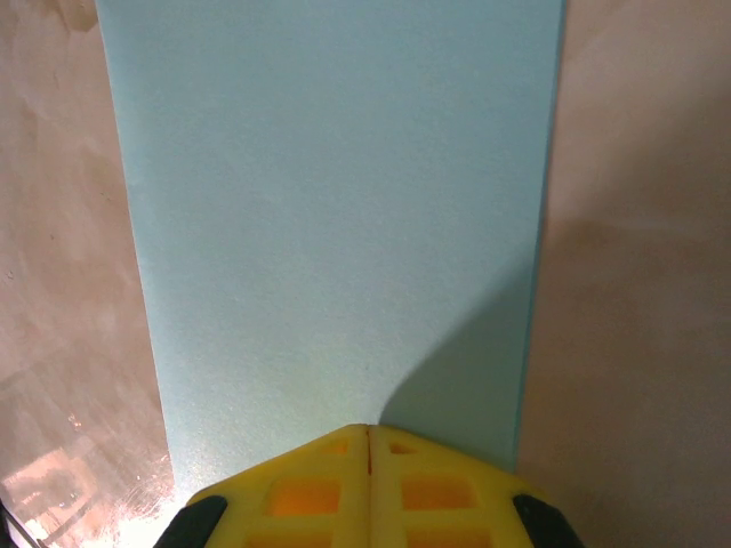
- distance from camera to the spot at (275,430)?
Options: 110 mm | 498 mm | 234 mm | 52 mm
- 110 mm
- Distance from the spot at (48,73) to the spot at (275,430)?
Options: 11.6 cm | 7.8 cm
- 11.6 cm
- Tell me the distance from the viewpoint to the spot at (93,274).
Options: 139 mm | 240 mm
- 139 mm
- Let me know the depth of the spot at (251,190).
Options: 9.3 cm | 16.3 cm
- 9.3 cm
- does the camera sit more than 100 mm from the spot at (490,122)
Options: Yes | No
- No
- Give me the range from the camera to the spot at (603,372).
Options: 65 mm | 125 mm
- 65 mm
